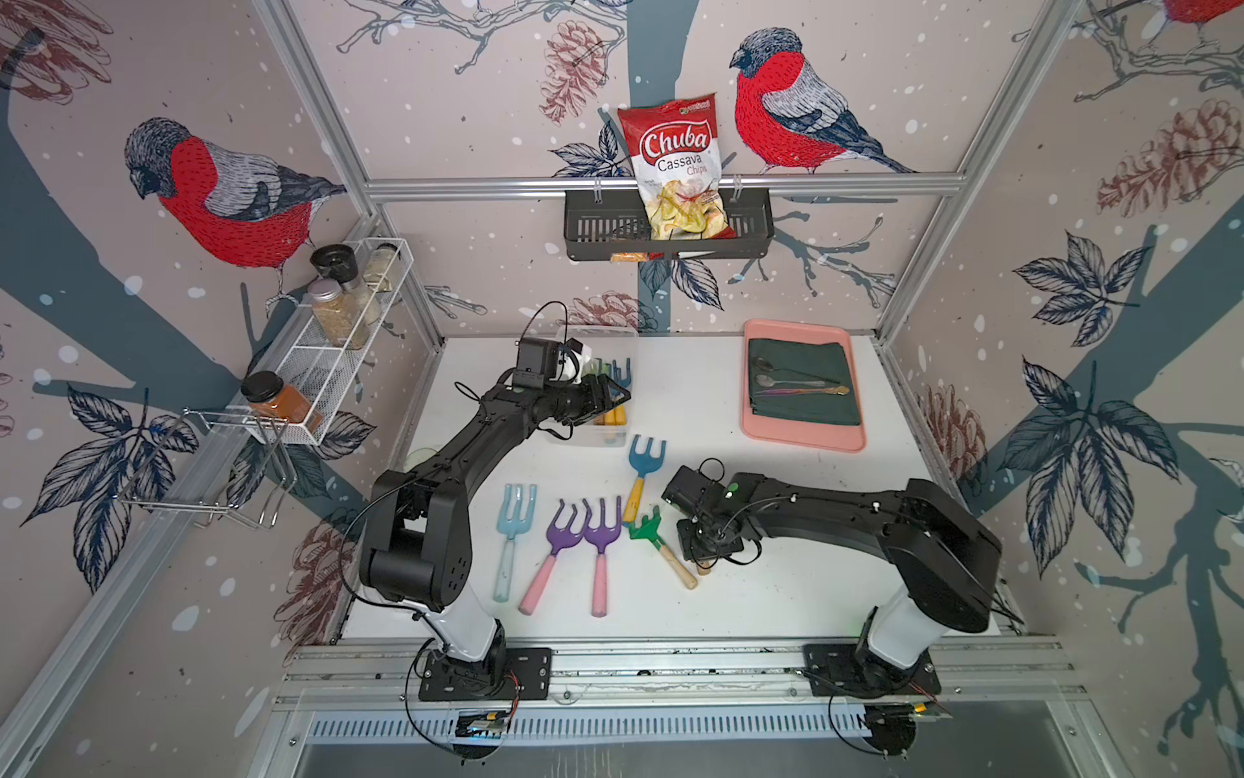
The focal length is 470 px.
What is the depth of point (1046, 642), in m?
0.787
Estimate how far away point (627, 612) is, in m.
0.803
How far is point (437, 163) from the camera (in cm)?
92.9
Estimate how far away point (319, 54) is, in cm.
78.5
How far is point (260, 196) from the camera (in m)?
0.727
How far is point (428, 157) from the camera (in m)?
0.929
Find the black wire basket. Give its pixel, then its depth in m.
(595, 222), 0.962 m
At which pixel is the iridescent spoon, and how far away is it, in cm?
(843, 389), 110.8 cm
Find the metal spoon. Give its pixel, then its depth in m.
(763, 379), 1.110 m
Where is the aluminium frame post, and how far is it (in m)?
(326, 86), 0.815 m
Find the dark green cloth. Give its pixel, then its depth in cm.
(790, 380), 113.6 cm
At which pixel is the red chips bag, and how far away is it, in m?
(675, 146), 0.830 m
